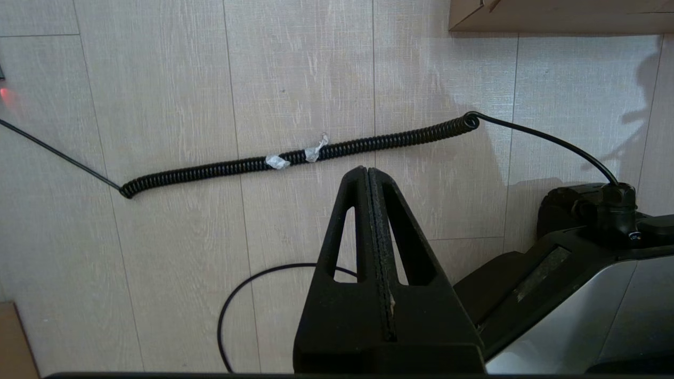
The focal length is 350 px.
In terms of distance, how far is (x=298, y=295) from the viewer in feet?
1.835

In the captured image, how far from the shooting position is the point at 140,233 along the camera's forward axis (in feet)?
1.725

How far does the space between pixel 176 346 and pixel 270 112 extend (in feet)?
1.373

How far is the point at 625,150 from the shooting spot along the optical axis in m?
0.494

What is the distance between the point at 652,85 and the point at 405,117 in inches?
13.43

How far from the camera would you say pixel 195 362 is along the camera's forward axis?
22.89 inches

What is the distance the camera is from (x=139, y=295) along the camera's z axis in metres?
0.550

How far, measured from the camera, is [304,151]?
0.490 metres

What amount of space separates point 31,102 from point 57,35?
0.331 feet

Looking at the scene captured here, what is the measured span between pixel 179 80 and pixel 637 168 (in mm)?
665

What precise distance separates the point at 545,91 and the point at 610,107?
9.7 centimetres

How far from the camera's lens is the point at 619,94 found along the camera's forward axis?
478mm

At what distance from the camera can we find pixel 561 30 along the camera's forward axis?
0.447m

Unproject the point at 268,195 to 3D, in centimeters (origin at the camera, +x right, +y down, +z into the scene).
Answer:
(-10.4, 0.9, 52.1)

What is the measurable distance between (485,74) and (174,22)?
424 millimetres

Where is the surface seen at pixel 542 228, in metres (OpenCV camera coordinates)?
(0.301, 0.057, 0.505)

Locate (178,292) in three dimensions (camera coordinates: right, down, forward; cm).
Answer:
(-25.3, 16.4, 54.7)

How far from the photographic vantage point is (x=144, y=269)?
539 millimetres
